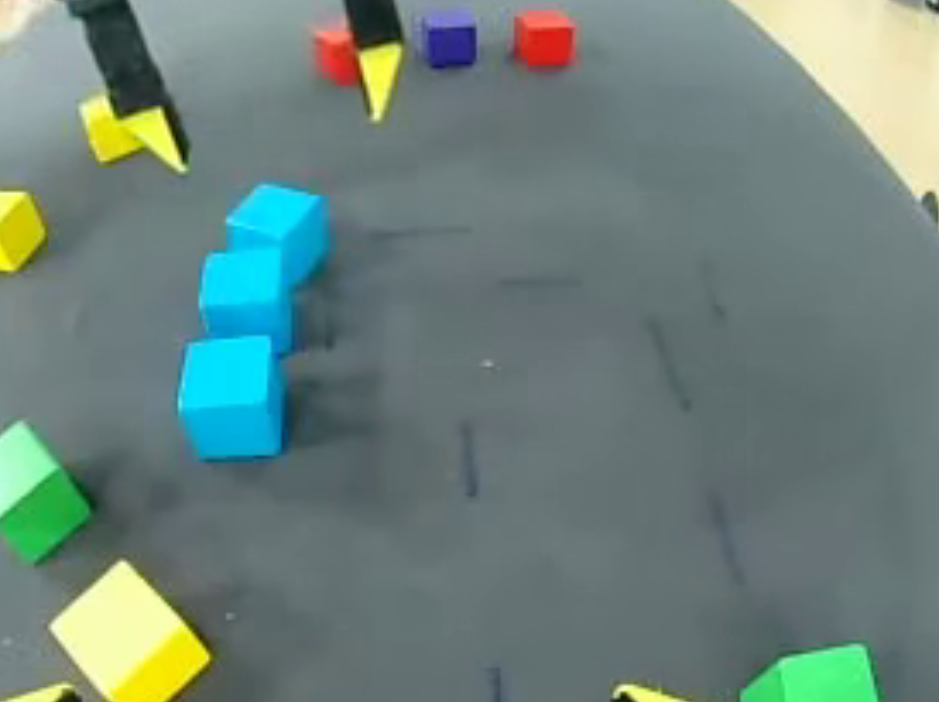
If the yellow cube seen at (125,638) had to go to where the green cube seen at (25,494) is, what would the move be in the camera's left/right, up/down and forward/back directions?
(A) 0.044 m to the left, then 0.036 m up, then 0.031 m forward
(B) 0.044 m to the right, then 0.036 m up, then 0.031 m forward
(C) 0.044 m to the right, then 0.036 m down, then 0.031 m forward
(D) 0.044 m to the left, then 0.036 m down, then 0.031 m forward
A
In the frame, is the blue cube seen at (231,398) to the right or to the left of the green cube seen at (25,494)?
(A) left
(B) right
B
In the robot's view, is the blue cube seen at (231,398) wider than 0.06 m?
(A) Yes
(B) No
B
